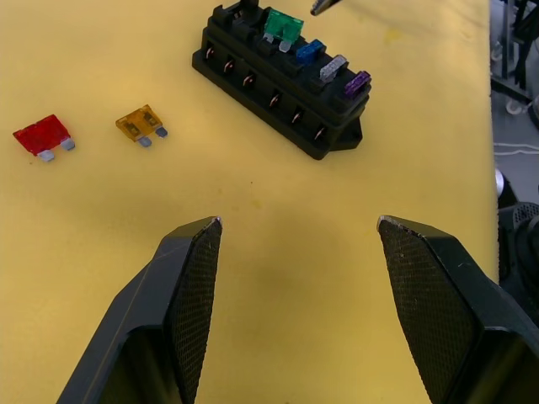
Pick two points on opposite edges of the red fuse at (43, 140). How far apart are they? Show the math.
Real span ≈ 1.9 cm
Edge pixels: (27, 149), (66, 128)
Span in the image = √((66 − 27)² + (149 − 128)²) = 44 px
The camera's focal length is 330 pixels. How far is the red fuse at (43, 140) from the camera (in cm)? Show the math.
Distance = focal length × real span / span in the image = 330 × 1.9 / 44 = 14.2 cm
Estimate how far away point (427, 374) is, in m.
0.070
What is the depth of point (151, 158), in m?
0.163
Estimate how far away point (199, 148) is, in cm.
17.3
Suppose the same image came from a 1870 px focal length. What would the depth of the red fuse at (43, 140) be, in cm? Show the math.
Distance = focal length × real span / span in the image = 1870 × 1.9 / 44 = 80.8 cm
